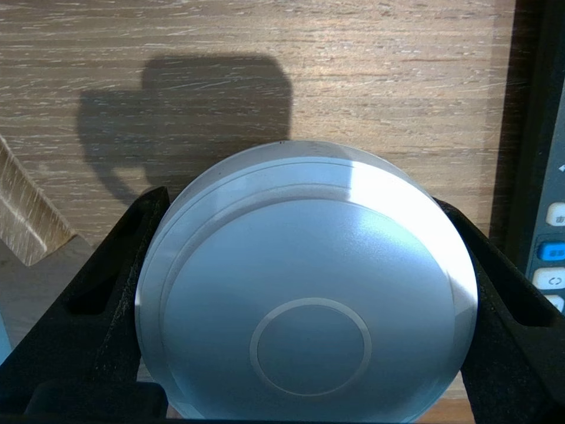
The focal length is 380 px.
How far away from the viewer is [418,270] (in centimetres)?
7.7

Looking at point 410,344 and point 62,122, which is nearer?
point 410,344

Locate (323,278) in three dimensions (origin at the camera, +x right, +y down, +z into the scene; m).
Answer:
(0.008, 0.013, 0.075)

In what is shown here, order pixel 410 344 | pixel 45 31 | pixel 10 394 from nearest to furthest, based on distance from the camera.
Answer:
pixel 10 394, pixel 410 344, pixel 45 31

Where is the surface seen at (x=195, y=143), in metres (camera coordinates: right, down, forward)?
(-0.029, -0.023, 0.129)

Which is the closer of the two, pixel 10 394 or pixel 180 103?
pixel 10 394

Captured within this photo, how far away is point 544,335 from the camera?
7.3 centimetres

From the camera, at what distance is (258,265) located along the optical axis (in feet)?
0.245

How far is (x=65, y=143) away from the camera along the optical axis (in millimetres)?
127

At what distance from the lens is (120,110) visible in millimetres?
125

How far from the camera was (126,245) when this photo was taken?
0.304 ft

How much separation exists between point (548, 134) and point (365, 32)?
0.062 metres

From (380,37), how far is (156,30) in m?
0.070

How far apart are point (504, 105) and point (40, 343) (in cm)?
14.5

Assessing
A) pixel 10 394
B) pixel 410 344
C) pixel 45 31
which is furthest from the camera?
pixel 45 31

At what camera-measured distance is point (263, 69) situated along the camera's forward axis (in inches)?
4.87

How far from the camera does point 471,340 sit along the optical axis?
0.085 meters

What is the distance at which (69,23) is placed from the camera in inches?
4.60

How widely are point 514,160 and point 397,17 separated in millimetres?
63

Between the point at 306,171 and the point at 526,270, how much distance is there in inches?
3.81

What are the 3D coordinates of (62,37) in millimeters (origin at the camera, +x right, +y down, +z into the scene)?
(-69, -55, 118)

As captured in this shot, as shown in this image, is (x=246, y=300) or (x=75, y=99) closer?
(x=246, y=300)
